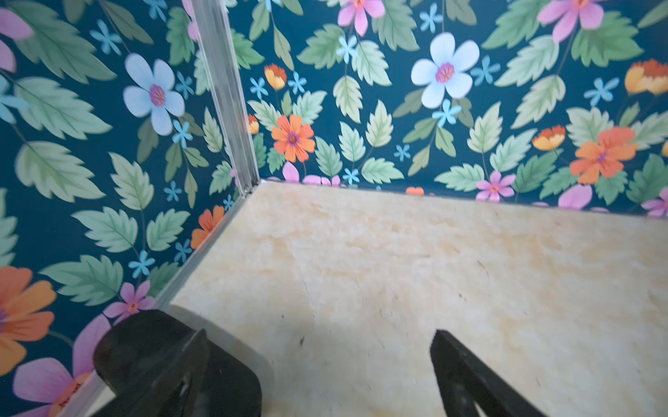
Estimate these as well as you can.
farther object (the point at 116,240 | the point at 250,230) = the point at 250,230
the point at 309,375 camera depth = 21.0 cm
the point at 296,106 camera distance = 40.6 cm
distance between the point at 565,118 and the point at 250,230 = 48.8 cm
camera depth of the point at 419,148 = 39.7 cm
sensor-to-point at 565,118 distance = 33.1 cm
